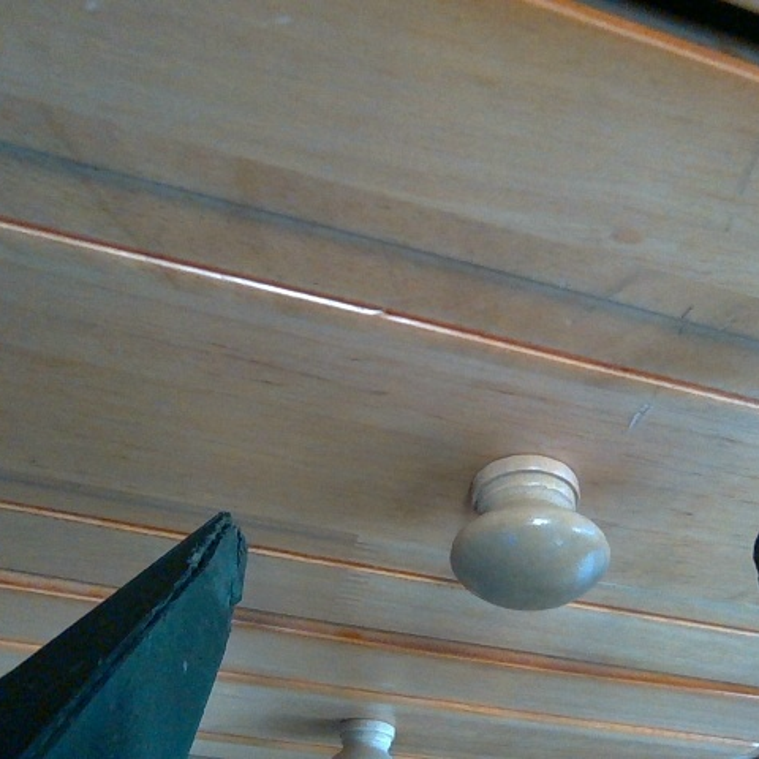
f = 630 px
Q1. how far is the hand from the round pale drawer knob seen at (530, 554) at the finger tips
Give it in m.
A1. 0.009 m.

